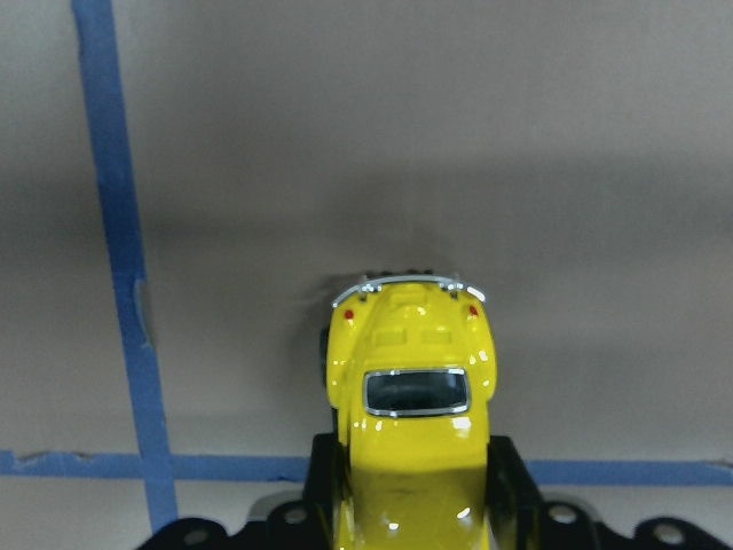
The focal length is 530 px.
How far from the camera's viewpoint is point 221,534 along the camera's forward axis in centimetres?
10.0

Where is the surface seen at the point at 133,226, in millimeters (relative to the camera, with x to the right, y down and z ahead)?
(-68, -15, 152)

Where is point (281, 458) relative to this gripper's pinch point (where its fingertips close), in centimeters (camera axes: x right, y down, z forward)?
(-4.2, 0.4, 1.8)

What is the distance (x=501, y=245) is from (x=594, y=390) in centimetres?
5.8

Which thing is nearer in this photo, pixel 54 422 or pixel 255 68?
pixel 255 68

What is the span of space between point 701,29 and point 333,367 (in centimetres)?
12.8

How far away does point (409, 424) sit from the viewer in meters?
0.133

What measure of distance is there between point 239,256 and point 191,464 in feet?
0.254

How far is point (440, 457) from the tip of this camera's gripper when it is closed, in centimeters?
3.1

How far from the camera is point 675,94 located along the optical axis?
138 mm

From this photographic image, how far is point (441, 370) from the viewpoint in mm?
137

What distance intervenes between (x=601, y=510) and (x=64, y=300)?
0.622 feet

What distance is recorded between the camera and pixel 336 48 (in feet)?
0.446

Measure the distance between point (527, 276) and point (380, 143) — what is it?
57 mm

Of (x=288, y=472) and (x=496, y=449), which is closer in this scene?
(x=496, y=449)

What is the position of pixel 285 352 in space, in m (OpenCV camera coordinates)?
(-0.026, 0.023, 0.165)

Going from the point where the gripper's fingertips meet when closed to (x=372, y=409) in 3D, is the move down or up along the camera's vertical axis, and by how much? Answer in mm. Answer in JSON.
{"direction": "up", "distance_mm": 24}

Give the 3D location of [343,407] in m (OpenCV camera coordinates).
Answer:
(-0.007, 0.035, 0.143)

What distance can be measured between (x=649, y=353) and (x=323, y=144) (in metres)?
0.117

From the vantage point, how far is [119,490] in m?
0.184

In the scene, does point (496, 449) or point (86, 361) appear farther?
point (86, 361)

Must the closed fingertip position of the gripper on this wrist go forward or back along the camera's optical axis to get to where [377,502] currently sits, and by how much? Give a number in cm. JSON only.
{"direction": "back", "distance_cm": 2.9}

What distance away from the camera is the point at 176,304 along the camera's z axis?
16.0cm

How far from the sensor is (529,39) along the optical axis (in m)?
0.134

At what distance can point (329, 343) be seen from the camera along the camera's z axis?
0.148 meters
